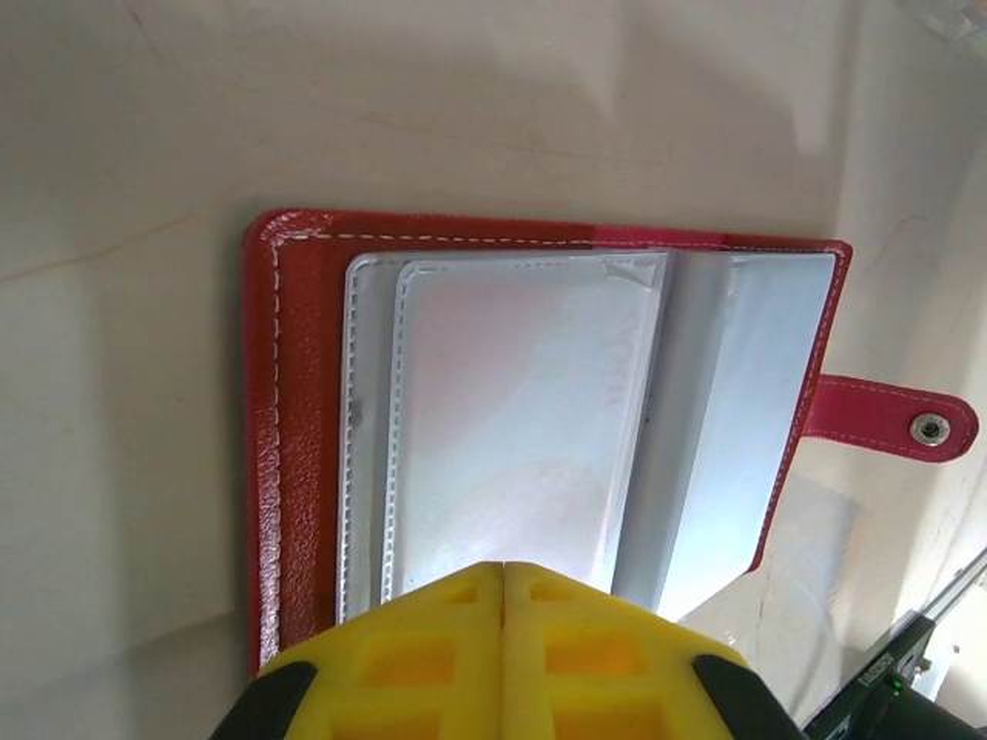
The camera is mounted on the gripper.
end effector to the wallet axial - 2.9 cm
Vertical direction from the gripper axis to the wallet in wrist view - up
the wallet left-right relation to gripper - right
